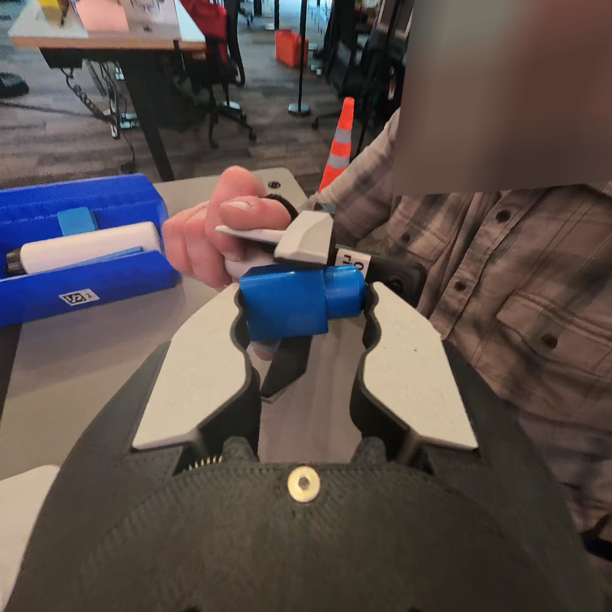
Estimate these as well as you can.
depth from camera for the spot at <463, 392>
Answer:
7.1 cm
Is distance camera to the blue block seen at <291, 304> smaller than 18 cm?
Answer:
yes
If you measured from the camera, would the spot at <45, 119> or the spot at <4, 395> be closer?
Answer:
the spot at <4, 395>
Can you tell how far the spot at <323, 162> is from the camera?
Answer:
221.0 cm
